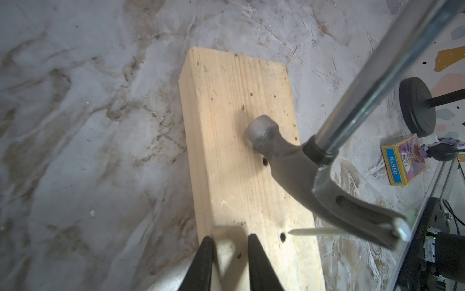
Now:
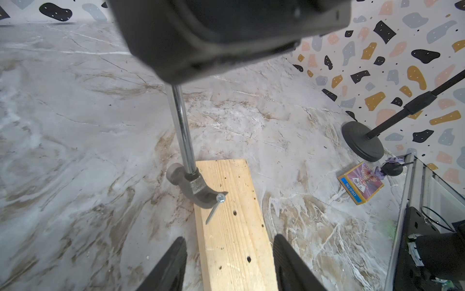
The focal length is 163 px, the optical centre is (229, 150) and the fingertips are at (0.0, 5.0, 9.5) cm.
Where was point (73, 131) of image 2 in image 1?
out of view
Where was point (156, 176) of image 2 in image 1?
[121, 66]
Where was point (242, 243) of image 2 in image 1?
[275, 212]
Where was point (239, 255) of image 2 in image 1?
[268, 231]
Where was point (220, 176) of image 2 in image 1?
[242, 89]
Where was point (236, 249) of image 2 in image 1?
[264, 223]
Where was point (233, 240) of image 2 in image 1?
[261, 208]
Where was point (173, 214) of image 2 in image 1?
[150, 146]
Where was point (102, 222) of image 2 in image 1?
out of view
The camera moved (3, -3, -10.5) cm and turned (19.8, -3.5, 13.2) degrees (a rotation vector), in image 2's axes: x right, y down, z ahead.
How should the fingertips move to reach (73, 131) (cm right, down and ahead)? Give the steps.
Same point in image 1: out of view, so can't triangulate
Estimated depth ≈ 23.0 cm
Right of the camera = (x − centre x) × depth / focal length = (73 − 229) × 23.0 / 163 = -22.0 cm
Down from the camera = (y − centre y) × depth / focal length = (131 − 150) × 23.0 / 163 = -2.7 cm
From the fingertips = (right, down, depth) − fingertips = (-22.0, -2.7, 23.0) − (0.0, 5.0, 9.5) = (-22.0, -7.7, 13.5) cm
Would closing now pinch that exact spot? no
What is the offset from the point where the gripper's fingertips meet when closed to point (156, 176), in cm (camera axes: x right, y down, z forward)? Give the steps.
Same point in image 1: (121, 66)
Lens distortion: small, but non-square pixels can throw off triangulation
Estimated depth ≈ 23.4 cm
Right of the camera ≈ -10.5 cm
Down from the camera ≈ 3.4 cm
From the fingertips = (right, down, depth) − fingertips = (-10.5, 3.4, 23.4) − (0.0, 5.0, 9.5) = (-10.5, -1.6, 13.9) cm
Would closing now pinch that exact spot? no
